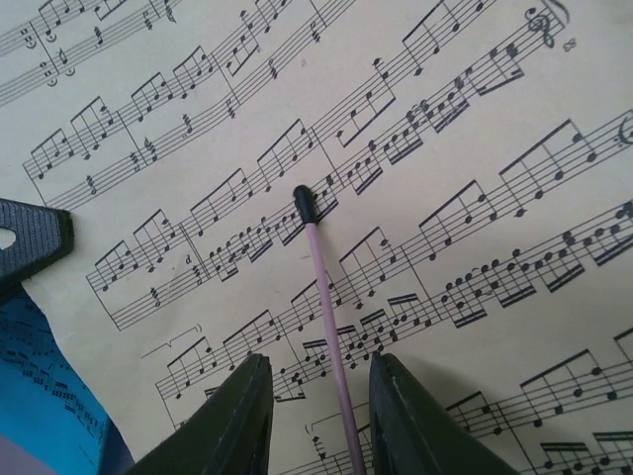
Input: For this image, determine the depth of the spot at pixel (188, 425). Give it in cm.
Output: 6.1 centimetres
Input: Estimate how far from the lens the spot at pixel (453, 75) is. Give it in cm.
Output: 9.4 centimetres
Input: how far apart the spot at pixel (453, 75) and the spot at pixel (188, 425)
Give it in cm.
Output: 9.5 centimetres
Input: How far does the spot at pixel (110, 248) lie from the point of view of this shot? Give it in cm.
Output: 13.3 centimetres
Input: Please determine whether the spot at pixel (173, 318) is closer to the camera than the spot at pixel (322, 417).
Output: no
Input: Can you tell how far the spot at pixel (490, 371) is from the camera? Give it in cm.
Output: 9.3 centimetres
